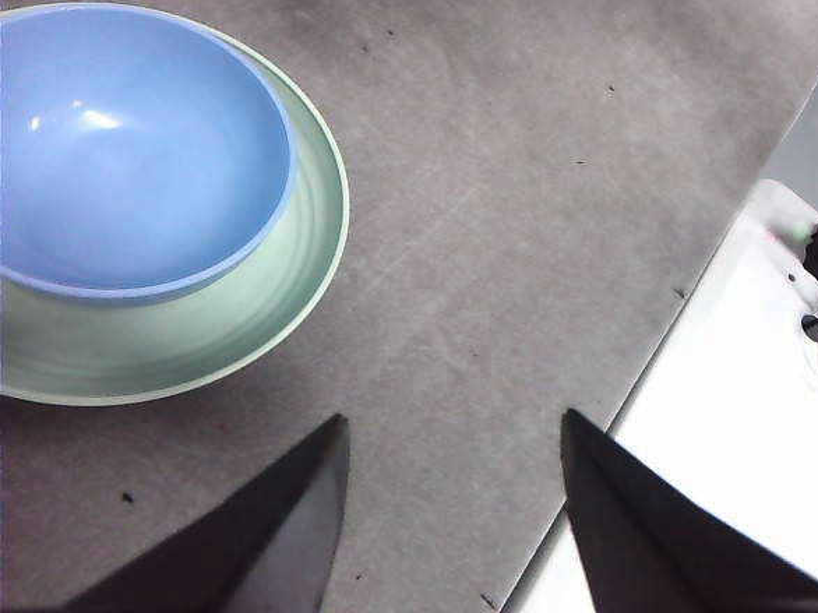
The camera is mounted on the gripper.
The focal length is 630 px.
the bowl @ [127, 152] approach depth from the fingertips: 18 cm
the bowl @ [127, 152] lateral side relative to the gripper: left
